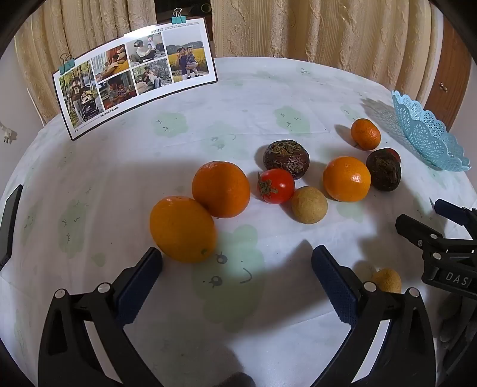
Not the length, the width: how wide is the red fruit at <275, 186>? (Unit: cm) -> 2.6 centimetres
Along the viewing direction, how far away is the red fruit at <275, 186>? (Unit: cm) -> 12.0 centimetres
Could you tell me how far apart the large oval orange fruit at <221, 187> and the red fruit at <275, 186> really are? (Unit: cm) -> 3.9 centimetres
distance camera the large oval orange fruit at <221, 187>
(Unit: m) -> 0.104 metres
